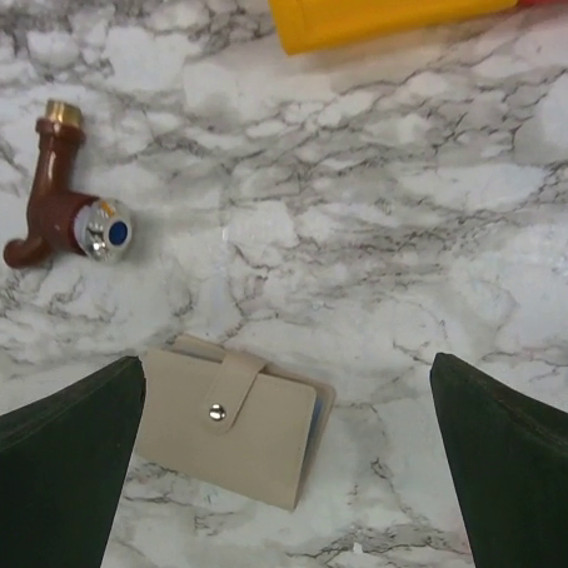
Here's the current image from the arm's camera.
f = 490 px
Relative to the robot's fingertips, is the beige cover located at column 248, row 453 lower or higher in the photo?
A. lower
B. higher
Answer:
A
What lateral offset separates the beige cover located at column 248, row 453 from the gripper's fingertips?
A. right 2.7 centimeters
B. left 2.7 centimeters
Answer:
B
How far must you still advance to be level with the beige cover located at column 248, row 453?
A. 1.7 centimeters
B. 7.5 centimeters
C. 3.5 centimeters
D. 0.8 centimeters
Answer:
C
